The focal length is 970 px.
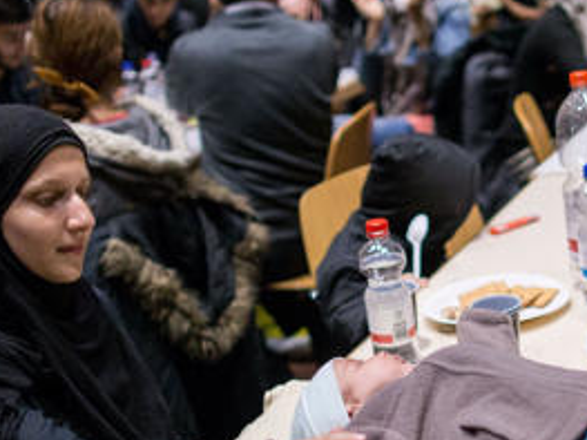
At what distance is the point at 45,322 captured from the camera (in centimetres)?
178

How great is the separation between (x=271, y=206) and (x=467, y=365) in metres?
2.37

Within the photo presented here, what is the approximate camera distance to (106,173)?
2689mm

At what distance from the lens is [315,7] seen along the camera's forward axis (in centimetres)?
634

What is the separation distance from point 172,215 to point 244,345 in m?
0.42

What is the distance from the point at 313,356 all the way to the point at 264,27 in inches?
47.6

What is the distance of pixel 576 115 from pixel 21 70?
7.31ft

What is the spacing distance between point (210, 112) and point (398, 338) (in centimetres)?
197

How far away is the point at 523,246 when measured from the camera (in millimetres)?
2285

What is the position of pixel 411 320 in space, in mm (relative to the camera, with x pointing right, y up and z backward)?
(217, -184, -1762)

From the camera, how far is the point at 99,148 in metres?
2.65

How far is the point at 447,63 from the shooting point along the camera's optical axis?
4.31 m

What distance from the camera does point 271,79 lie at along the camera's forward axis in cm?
351

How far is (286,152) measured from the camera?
3.61m

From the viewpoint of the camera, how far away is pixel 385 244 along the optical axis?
80.8 inches

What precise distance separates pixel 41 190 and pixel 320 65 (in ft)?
6.59

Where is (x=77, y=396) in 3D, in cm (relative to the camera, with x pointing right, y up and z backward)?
(-37, -31, -177)

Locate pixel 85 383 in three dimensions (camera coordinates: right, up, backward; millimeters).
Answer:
(-365, -296, -1816)
